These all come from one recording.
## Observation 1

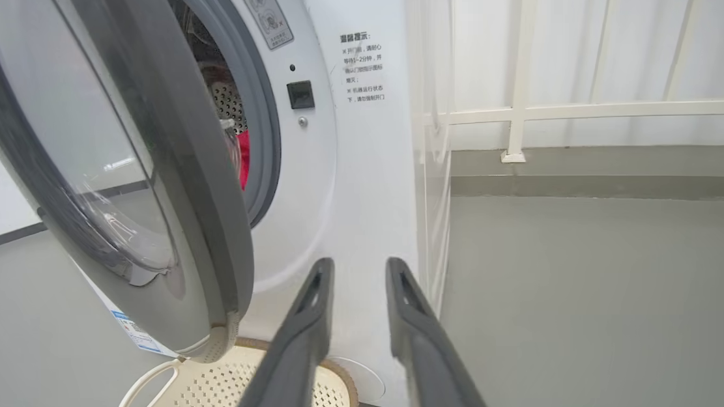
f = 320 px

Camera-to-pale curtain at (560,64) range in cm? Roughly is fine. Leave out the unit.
92
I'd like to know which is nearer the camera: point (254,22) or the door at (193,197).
door at (193,197)
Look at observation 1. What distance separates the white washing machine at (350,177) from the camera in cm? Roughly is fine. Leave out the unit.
27
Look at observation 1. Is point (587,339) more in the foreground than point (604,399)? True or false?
False.
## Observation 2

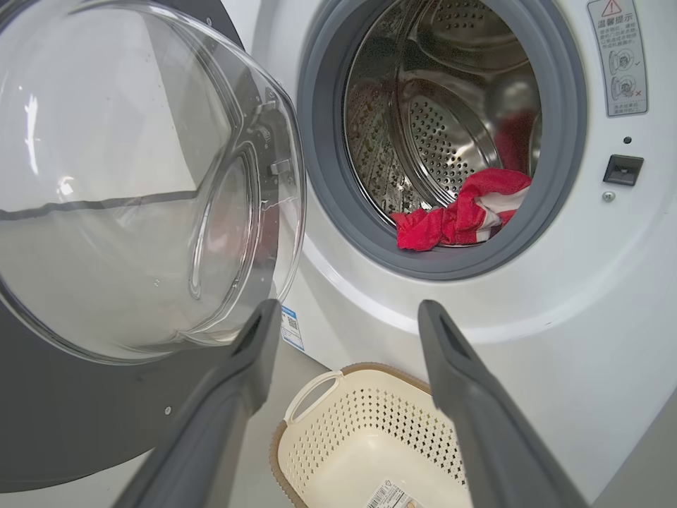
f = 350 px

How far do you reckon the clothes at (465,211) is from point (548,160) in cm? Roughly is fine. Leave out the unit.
15
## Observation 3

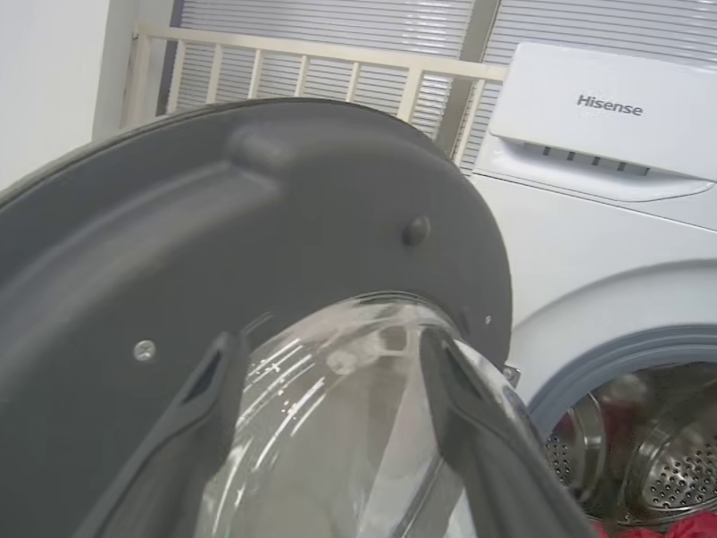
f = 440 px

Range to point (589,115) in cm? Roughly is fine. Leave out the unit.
40
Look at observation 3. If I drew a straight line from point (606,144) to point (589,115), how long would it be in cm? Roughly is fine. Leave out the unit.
3
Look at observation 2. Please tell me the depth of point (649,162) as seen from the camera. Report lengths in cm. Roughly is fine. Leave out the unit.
24
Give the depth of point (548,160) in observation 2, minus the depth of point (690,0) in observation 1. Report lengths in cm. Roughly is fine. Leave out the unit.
-49
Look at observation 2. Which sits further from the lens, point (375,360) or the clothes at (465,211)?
point (375,360)
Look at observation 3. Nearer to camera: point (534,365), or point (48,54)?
point (534,365)
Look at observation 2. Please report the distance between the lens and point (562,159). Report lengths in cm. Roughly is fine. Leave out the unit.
27
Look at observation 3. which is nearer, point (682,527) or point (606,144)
point (606,144)
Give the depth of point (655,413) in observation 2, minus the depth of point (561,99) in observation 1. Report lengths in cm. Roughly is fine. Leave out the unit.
-67
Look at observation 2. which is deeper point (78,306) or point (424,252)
point (424,252)
